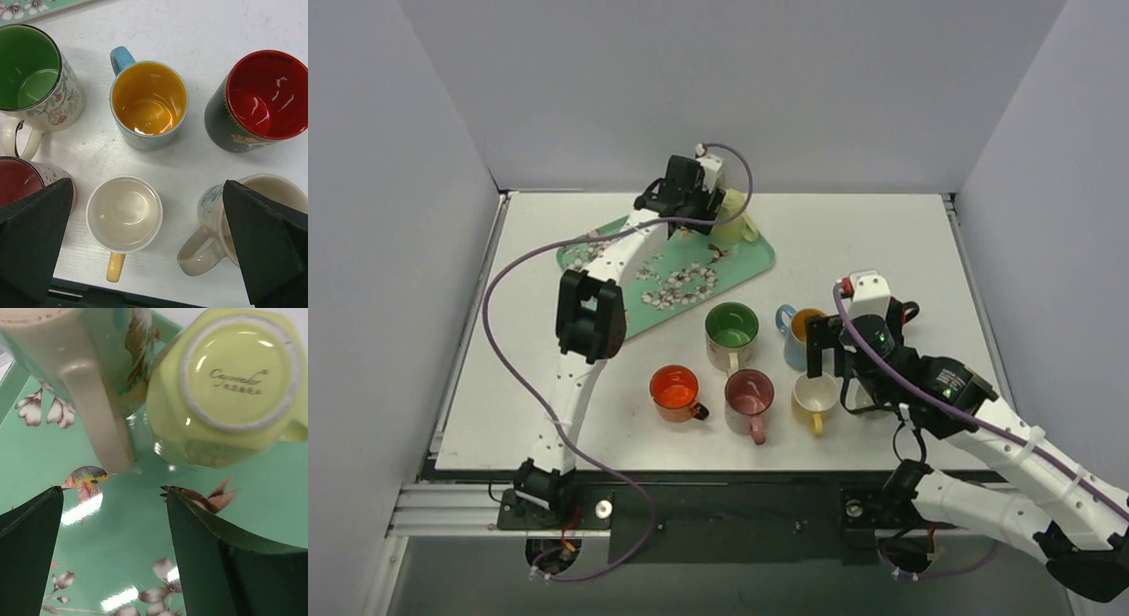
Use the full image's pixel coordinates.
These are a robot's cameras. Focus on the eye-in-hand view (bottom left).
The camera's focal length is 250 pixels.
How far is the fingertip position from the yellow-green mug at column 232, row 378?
It's 3.4 in.
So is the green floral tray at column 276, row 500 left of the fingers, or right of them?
Going by the photo, right.
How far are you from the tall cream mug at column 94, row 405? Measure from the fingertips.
Estimated at 2.1 in.
